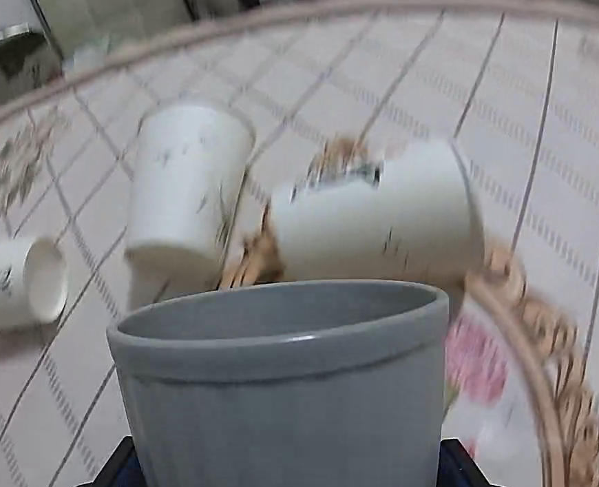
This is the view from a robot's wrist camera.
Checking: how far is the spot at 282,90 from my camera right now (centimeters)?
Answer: About 32.9 cm
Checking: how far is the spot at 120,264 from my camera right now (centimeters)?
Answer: About 26.0 cm
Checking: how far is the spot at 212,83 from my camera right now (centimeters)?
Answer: About 35.5 cm
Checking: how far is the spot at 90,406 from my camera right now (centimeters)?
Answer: About 20.9 cm
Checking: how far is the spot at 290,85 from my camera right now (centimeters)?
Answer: About 33.2 cm
